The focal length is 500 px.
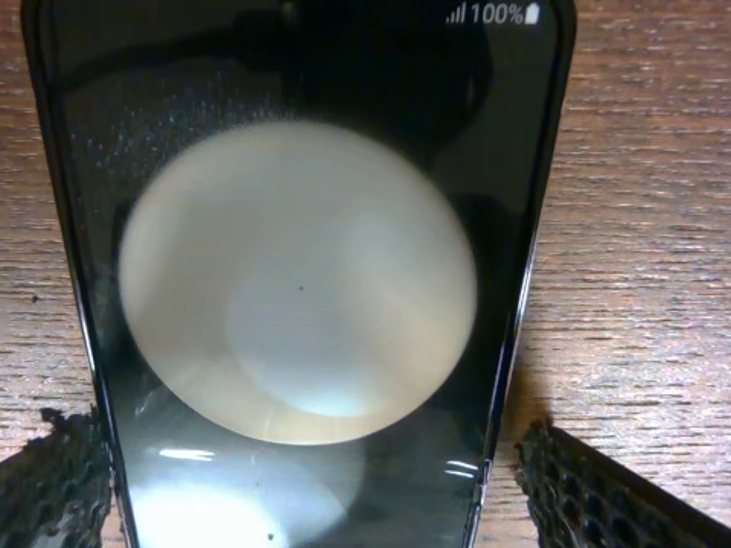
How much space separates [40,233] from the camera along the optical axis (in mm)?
81

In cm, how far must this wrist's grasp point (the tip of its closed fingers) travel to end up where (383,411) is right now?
1.6

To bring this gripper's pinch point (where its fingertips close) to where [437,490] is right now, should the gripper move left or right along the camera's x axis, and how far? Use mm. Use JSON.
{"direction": "right", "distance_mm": 22}

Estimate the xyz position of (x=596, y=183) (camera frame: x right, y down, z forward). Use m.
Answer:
(0.036, -0.014, 0.081)

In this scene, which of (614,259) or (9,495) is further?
(614,259)

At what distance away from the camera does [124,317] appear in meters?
0.081

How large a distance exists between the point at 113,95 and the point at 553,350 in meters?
0.084

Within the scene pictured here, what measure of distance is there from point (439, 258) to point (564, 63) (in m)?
0.033

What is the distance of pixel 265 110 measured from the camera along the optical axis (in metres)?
0.070

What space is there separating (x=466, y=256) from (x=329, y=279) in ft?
0.072

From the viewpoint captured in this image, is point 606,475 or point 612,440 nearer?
point 606,475

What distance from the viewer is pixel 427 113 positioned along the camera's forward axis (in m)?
0.072

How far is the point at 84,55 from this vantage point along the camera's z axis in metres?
0.068

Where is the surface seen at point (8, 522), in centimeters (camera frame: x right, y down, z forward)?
(-4.8, 3.4, 6.3)

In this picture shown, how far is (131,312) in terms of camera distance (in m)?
0.080

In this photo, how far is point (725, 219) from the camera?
84 millimetres

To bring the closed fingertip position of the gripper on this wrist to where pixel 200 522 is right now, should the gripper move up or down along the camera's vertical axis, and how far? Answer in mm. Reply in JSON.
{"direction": "down", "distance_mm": 18}

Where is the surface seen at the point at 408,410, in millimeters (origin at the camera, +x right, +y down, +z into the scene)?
(8, 24, 89)

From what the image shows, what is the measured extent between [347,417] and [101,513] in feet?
0.166

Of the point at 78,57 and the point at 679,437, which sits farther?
the point at 679,437

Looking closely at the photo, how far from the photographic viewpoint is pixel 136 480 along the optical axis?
0.312ft

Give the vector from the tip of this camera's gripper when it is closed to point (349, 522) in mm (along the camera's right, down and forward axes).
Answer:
(4, 17, 6)

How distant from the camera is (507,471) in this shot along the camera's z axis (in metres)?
0.103

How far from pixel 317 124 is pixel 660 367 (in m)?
0.076
